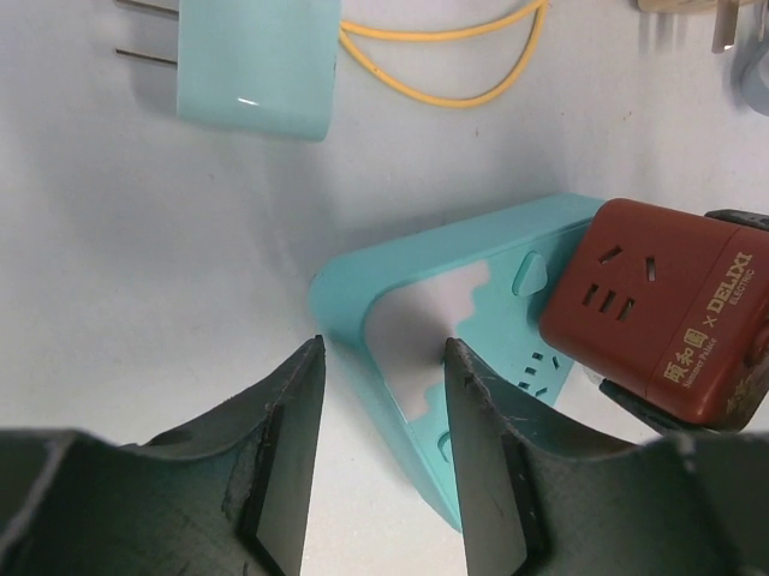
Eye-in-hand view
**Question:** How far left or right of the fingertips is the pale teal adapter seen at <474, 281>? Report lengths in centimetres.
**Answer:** 2.9 cm right

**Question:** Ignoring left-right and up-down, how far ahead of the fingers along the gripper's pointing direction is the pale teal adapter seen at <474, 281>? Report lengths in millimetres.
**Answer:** approx. 14 mm

